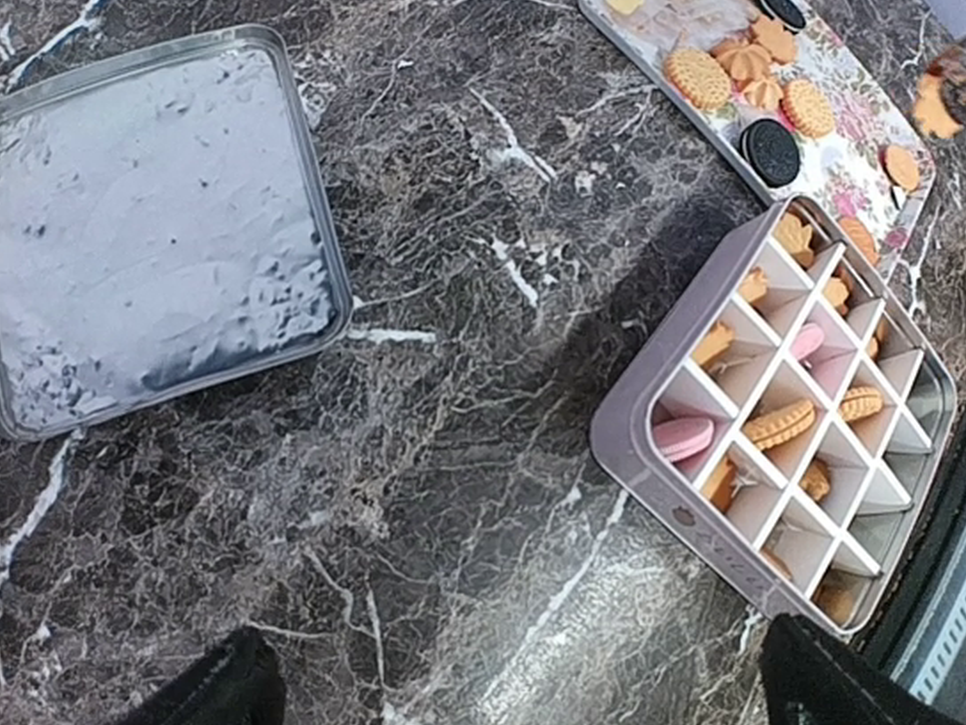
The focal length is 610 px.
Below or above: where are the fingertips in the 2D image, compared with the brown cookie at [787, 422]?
The fingertips appear below the brown cookie at [787, 422] in the 2D image.

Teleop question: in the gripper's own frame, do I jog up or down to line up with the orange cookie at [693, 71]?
In the end effector's frame, the vertical direction toward the orange cookie at [693, 71] is up.

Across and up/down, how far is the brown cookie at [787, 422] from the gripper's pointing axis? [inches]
The alignment correction needed for the brown cookie at [787, 422] in gripper coordinates is 5.2 inches to the right and 2.4 inches down.

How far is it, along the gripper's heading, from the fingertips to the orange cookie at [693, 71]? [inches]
The gripper's remaining advance to be level with the orange cookie at [693, 71] is 13.1 inches.

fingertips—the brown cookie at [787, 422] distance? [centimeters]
The gap between the jaw tips and the brown cookie at [787, 422] is about 22.5 centimeters.

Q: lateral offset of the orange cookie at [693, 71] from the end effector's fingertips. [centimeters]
The arm's lateral step to align the jaws with the orange cookie at [693, 71] is 11.3 centimeters to the right.

